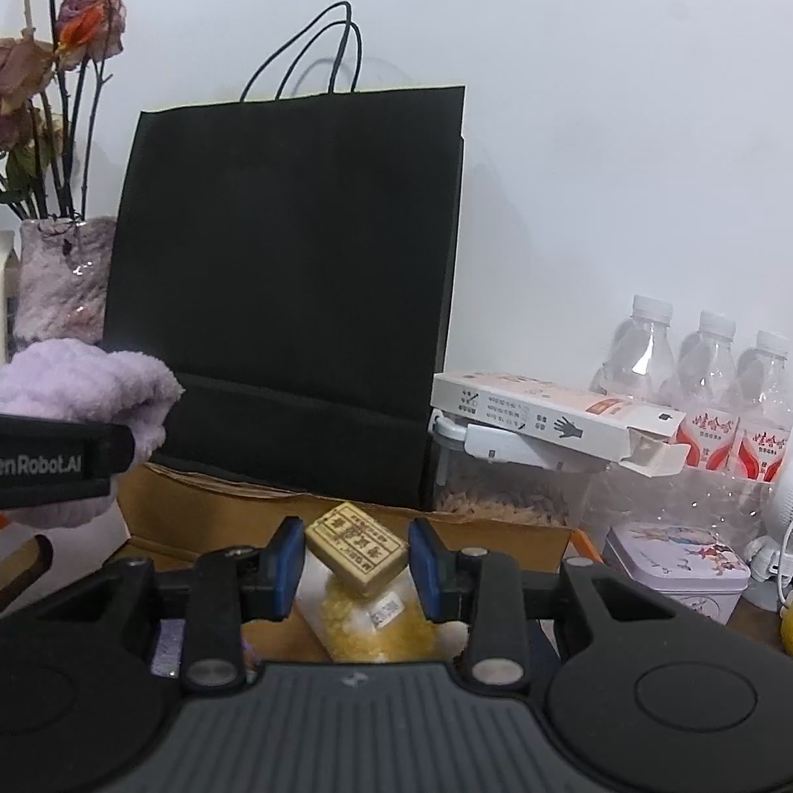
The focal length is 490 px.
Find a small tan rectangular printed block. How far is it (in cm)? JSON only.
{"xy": [356, 548], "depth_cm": 14.1}
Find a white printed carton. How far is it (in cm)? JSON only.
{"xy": [552, 421], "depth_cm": 25.4}
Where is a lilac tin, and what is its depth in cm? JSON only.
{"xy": [676, 571], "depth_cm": 24.4}
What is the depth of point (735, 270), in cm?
30.3
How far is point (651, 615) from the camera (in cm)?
6.7
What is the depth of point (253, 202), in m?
0.285
